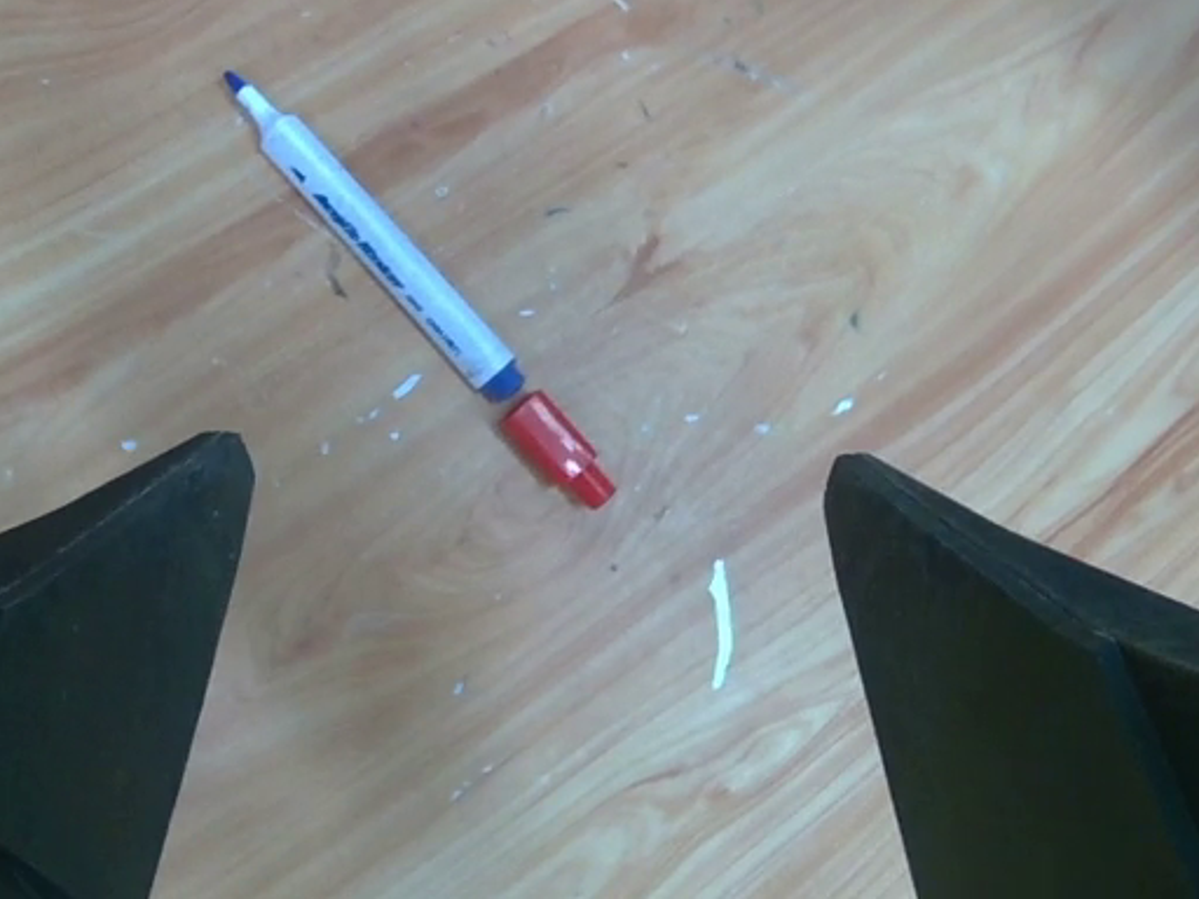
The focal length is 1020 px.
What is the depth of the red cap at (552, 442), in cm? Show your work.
Physical size ≈ 3.4 cm
Edges: (516, 406), (607, 497)
Size in the image = sqrt((607 - 516)^2 + (497 - 406)^2) = 129 px
Distance = focal length * physical size / size in the image = 1020 * 3.4 / 129 = 26.9 cm
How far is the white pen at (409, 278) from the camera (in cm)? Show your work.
Physical size ≈ 11.3 cm
Edges: (226, 73), (513, 394)
Size in the image = sqrt((513 - 226)^2 + (394 - 73)^2) = 431 px
Distance = focal length * physical size / size in the image = 1020 * 11.3 / 431 = 26.7 cm
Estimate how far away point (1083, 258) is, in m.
0.318
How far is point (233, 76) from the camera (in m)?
0.264
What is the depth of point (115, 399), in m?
0.251
